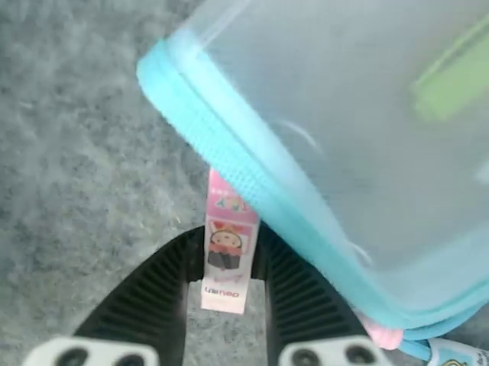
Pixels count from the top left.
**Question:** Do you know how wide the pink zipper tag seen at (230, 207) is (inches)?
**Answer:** 0.7 in

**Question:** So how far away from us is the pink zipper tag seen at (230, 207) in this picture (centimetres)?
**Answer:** 10.9 cm

